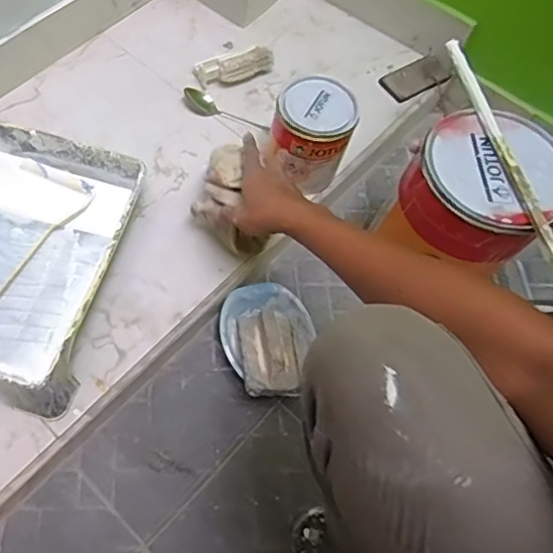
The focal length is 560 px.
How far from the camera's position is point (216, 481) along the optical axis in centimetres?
72.4

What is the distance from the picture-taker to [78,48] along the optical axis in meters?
0.918

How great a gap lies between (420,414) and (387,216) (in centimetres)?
48.0

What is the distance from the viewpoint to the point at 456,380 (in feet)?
1.231

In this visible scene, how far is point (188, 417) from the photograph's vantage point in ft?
2.447

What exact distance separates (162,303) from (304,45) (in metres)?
0.542

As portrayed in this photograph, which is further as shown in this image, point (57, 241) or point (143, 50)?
point (143, 50)

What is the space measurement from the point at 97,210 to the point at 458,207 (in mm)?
463

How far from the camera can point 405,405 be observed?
359 millimetres

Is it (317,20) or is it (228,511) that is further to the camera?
(317,20)

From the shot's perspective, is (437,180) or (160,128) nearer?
(437,180)

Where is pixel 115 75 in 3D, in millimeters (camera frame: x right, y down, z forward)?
(-274, -339, 895)

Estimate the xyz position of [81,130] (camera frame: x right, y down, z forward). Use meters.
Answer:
(-0.312, -0.233, 0.839)

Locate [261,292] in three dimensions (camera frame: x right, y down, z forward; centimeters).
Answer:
(-2.7, 2.2, 80.6)

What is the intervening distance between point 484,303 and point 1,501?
1.798 ft

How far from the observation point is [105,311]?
719 mm

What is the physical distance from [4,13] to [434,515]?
0.837 meters

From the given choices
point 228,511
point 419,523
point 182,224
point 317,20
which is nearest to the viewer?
point 419,523

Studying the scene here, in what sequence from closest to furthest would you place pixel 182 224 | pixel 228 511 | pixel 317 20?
pixel 228 511
pixel 182 224
pixel 317 20

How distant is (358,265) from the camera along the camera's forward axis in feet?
1.719

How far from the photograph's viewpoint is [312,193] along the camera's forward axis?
2.718ft

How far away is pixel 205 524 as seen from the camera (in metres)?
0.700

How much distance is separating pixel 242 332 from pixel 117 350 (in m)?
0.181
